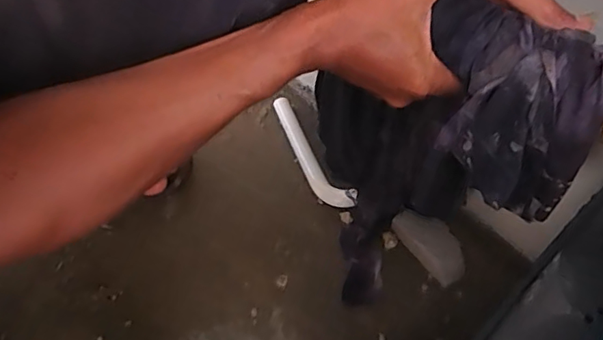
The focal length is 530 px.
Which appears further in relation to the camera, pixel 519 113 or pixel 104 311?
pixel 104 311

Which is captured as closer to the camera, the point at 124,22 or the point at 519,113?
the point at 519,113

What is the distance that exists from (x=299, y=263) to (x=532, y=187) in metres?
0.305

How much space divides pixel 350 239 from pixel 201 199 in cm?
18.3

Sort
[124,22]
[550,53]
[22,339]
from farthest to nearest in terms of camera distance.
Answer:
[22,339]
[124,22]
[550,53]

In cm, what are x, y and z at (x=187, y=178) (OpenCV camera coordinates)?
(-13.4, 1.0, 65.0)

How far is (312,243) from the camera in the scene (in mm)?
590

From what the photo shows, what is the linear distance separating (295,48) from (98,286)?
1.215ft

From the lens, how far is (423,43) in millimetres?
341

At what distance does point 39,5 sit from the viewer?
0.337 m

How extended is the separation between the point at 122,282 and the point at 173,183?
129 millimetres

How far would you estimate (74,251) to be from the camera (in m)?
0.596

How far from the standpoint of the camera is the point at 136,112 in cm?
31.0

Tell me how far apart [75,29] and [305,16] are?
0.137m

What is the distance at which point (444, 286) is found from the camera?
1.775 feet

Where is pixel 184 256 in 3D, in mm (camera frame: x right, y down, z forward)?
(-126, 94, 591)

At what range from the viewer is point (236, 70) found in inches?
12.71

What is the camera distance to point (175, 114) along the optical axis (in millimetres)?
315

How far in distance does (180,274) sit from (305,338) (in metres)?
0.152

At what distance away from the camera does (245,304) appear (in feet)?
1.809

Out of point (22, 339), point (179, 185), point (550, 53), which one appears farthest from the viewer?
point (179, 185)

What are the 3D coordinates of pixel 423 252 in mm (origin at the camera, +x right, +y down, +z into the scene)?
(130, 87, 550)

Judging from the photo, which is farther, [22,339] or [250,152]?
[250,152]
